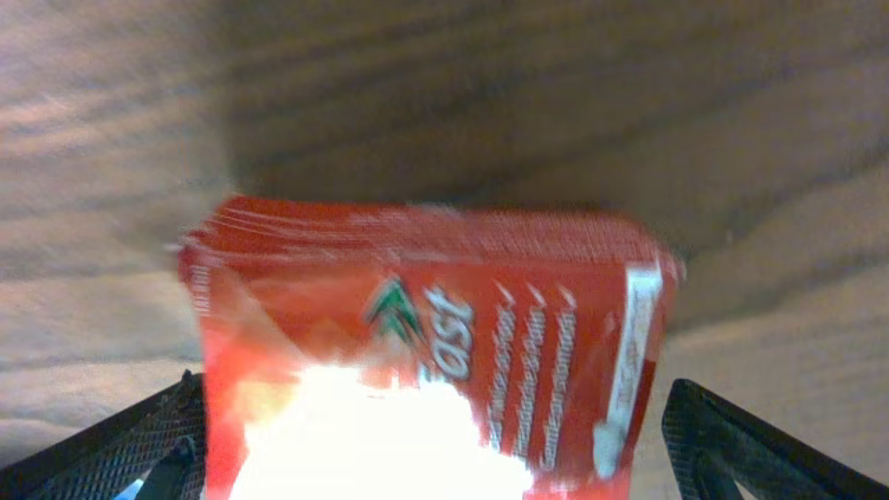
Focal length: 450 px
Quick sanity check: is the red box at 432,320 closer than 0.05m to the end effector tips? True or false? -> true
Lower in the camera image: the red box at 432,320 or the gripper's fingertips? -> the gripper's fingertips
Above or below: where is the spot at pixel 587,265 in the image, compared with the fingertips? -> above
